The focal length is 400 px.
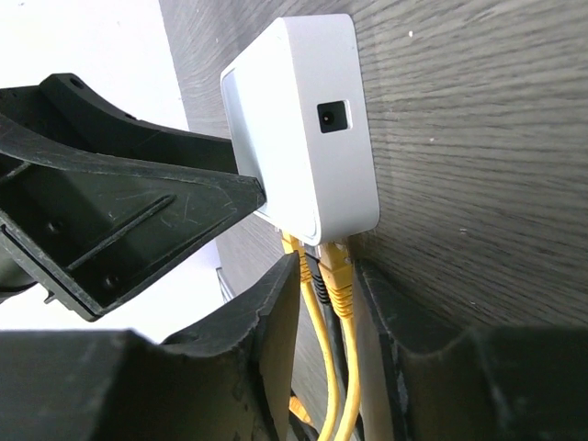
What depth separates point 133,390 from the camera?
3.5cm

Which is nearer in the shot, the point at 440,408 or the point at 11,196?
the point at 440,408

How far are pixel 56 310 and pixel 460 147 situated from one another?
0.680m

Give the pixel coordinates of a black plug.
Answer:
(318, 287)

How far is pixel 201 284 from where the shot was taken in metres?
0.702

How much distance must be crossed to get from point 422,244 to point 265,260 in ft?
0.715

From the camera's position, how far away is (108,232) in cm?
16.7

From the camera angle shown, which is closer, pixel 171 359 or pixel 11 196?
pixel 171 359

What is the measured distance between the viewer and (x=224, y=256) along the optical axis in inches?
21.67

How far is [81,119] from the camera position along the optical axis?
0.716 ft

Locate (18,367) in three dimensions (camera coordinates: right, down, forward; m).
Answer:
(-0.022, 0.012, 0.034)

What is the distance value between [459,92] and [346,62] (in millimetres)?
43

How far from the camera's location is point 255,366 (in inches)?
2.67

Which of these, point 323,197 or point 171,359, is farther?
point 323,197

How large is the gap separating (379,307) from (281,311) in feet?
0.079

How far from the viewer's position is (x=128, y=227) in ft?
0.542

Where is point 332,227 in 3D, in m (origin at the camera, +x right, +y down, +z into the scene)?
(0.012, 0.002, 0.123)

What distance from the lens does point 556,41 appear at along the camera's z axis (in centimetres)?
6.1
